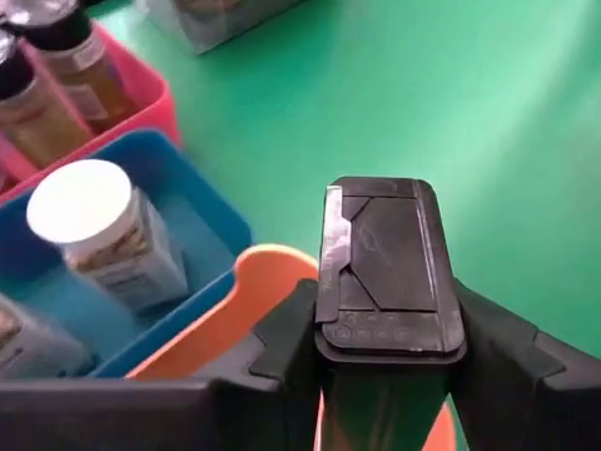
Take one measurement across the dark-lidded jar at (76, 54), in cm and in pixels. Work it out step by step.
Physical size ≈ 4.1 cm
Endpoints: (53, 73), (99, 37)
Size in the image = √((99 − 53)² + (73 − 37)²) = 58 px
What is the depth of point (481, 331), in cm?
7.6
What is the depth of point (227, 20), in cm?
39.2
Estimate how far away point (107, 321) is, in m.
0.277
